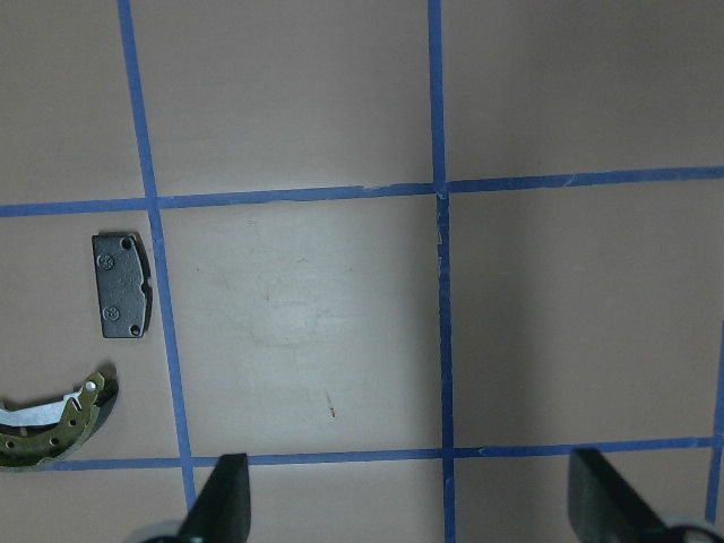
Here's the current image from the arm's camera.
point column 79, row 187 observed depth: 0.44 m
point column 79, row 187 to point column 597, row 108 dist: 0.43 m
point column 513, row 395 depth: 0.46 m
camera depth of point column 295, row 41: 0.41 m
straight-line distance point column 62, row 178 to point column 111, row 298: 0.11 m
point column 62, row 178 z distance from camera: 0.44 m
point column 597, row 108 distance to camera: 0.41 m
